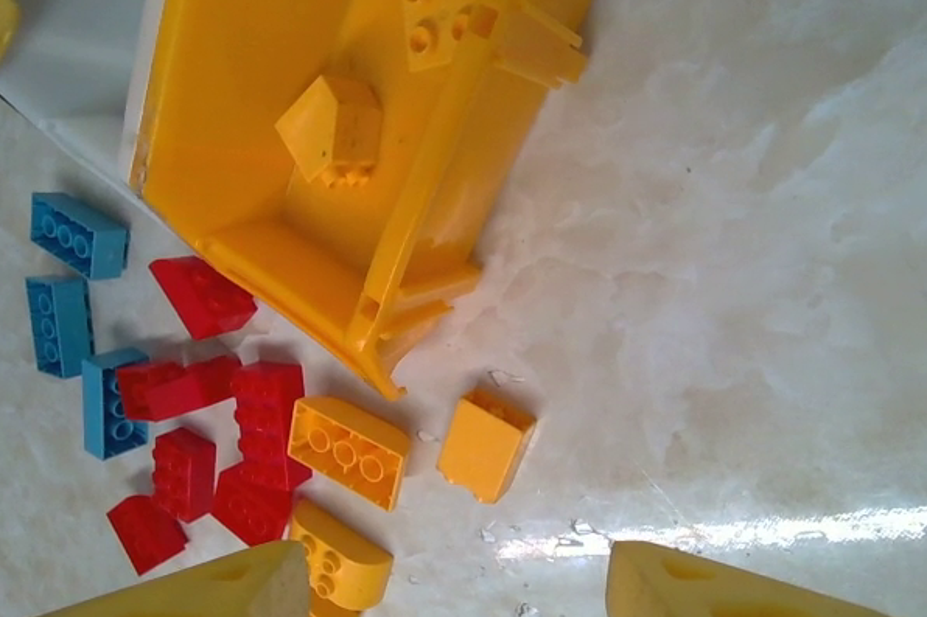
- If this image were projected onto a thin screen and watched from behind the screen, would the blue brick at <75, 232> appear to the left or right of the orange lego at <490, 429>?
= right
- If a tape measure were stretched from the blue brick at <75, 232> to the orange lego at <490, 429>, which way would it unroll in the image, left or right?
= right
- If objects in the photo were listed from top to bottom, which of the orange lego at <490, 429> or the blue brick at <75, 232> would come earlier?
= the blue brick
